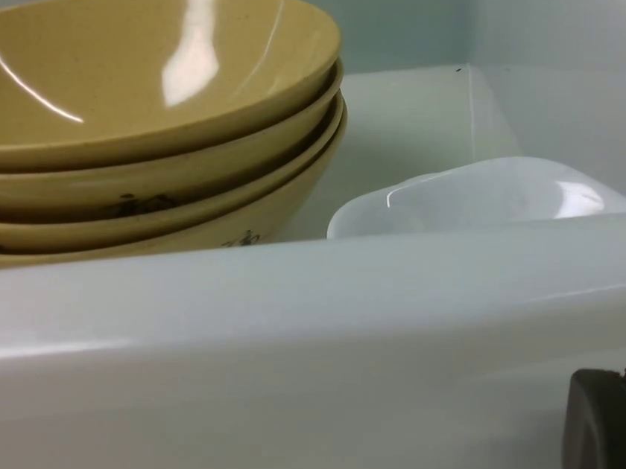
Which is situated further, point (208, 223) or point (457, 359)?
point (208, 223)

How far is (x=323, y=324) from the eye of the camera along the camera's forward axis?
12.4cm

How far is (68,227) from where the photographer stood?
0.833ft

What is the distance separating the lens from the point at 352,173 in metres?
0.46

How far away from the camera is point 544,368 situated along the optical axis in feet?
0.45

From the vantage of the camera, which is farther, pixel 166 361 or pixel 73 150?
pixel 73 150

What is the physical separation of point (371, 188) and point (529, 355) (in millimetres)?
316

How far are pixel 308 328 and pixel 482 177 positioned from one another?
19.0 centimetres

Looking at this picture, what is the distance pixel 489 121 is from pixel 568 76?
13.7 centimetres

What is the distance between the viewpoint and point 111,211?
0.26 meters

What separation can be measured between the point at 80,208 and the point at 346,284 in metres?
0.15

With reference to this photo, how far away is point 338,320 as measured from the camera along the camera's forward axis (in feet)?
0.41

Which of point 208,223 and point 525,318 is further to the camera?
point 208,223

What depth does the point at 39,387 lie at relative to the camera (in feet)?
0.41

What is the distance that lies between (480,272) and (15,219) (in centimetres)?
19.2

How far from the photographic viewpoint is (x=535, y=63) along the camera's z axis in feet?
1.39

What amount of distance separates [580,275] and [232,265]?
6.9 cm

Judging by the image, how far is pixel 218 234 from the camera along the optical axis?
278 mm

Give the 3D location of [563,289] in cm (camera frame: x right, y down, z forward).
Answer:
(4.8, 1.1, 12.6)

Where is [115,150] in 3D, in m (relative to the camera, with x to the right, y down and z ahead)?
(-0.068, -0.029, 0.241)

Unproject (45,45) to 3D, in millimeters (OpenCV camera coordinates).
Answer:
(-152, -108, 402)
